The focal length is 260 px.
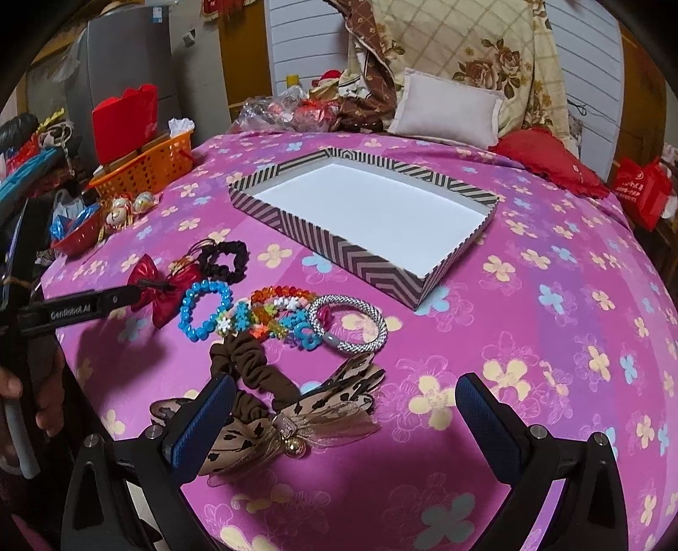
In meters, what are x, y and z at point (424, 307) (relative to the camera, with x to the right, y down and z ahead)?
(0.072, 0.005, 0.218)

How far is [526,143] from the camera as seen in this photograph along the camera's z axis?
55.5 cm

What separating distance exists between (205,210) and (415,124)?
0.801 m

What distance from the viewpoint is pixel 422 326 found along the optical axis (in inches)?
8.03

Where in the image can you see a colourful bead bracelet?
(276, 314)

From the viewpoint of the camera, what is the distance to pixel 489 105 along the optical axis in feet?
2.264

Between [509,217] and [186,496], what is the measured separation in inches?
19.54

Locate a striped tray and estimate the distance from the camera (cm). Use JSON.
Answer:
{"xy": [384, 267], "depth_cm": 20.7}

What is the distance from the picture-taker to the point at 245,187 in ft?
1.200

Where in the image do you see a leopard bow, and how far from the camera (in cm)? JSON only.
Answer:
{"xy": [297, 420], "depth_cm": 14.2}

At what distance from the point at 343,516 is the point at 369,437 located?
0.055 metres

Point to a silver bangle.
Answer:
(350, 324)

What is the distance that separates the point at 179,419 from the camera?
0.068 m

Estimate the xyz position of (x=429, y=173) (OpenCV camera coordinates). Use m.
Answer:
(0.134, -0.194, 0.349)

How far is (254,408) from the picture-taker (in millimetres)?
148

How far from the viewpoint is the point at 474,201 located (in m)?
0.323

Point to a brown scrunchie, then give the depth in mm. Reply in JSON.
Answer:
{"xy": [254, 373], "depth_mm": 157}

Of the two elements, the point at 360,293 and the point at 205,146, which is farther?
the point at 205,146

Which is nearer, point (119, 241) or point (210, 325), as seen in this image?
point (210, 325)

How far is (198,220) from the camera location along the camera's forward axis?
0.359 m

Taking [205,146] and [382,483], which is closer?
[382,483]

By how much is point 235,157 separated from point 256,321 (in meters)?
0.595
